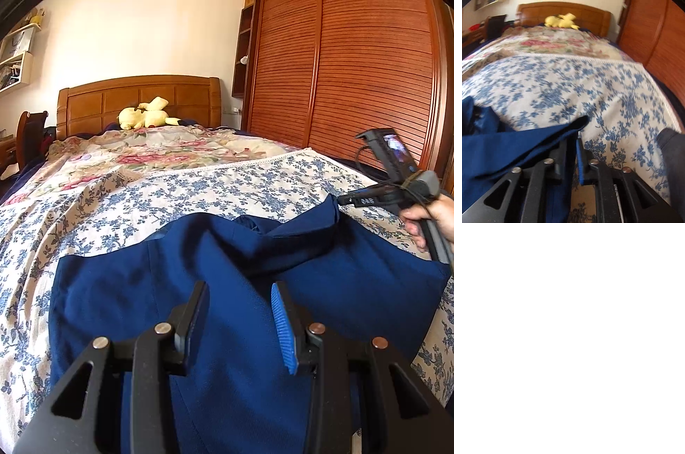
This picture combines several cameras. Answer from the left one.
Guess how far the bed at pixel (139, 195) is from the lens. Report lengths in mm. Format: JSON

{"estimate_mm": 500}

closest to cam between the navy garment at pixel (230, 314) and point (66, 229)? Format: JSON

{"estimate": "navy garment at pixel (230, 314)"}

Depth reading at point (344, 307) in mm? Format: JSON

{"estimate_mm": 199}

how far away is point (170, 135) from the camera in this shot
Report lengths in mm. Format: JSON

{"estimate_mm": 1302}

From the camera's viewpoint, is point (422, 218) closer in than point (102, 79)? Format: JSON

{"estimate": true}

